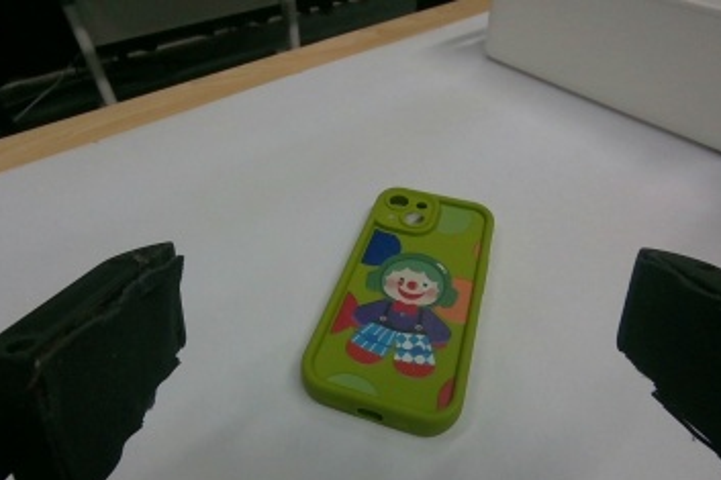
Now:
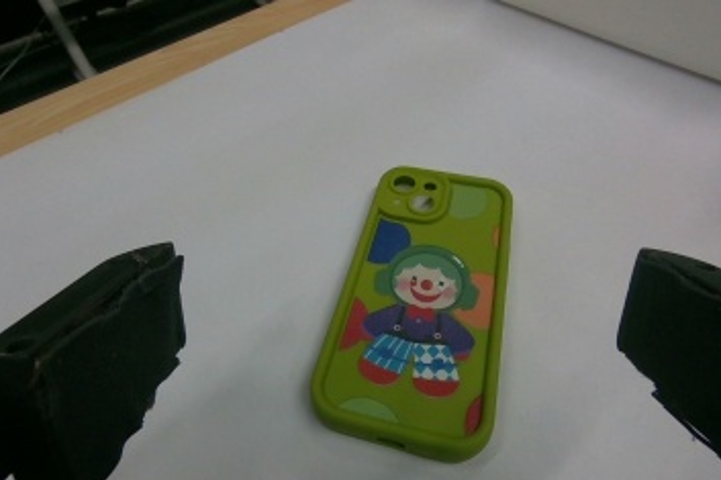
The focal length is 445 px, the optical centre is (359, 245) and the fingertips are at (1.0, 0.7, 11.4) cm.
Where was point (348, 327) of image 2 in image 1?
[339, 315]
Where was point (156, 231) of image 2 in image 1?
[160, 235]
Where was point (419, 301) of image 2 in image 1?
[404, 298]
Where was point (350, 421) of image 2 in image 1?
[334, 392]
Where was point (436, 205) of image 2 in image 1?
[425, 221]
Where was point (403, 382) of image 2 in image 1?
[385, 363]
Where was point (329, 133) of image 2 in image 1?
[334, 158]
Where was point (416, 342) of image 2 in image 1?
[399, 331]
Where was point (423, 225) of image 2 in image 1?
[413, 237]
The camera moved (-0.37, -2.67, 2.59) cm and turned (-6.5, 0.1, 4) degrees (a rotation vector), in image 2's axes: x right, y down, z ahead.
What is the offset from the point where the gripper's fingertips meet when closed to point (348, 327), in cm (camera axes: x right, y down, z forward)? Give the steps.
In image 1: (339, 315)
Lens distortion: small
Without the rotation = (339, 315) rotated by (6.5, -0.1, -4) degrees = (342, 265)
Parallax in y = 265 - 327 = -62 px
Pixels from centre = 265 - 245 = 20 px
Depth = (focal length · move down - pixels from centre · move ahead) / parallax = (445 · (-2.67) - 20 · 2.59) / (-62) = (-1188.15 - 51.8) / (-62) = -1239.95 / (-62) = 20.0 cm
Right of the camera = (x - centre x) · depth / focal length = (348 - 359) · 20.0 / 445 = -0.5 cm
Down from the camera = (y - centre y) · depth / focal length = (327 - 245) · 20.0 / 445 = 3.7 cm
From the fingertips = (right, down, depth) - fingertips = (-0.5, 3.7, 20.0) - (1.0, 0.7, 11.4) = (-1.5, 3.0, 8.6) cm
Between the fingers? no
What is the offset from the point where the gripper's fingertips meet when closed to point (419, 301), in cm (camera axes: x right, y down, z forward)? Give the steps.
In image 1: (404, 298)
Lens distortion: small
Without the rotation = (404, 298) rotated by (6.5, -0.1, -4) degrees = (405, 244)
Parallax in y = 244 - 301 = -57 px
Pixels from centre = 244 - 245 = -1 px
Depth = (focal length · move down - pixels from centre · move ahead) / parallax = (445 · (-2.67) - (-1) · 2.59) / (-57) = (-1188.15 - (-2.59)) / (-57) = -1185.56 / (-57) = 20.8 cm
Right of the camera = (x - centre x) · depth / focal length = (419 - 359) · 20.8 / 445 = 2.8 cm
Down from the camera = (y - centre y) · depth / focal length = (301 - 245) · 20.8 / 445 = 2.6 cm
From the fingertips = (right, down, depth) - fingertips = (2.8, 2.6, 20.8) - (1.0, 0.7, 11.4) = (1.8, 1.9, 9.4) cm
Between the fingers? no
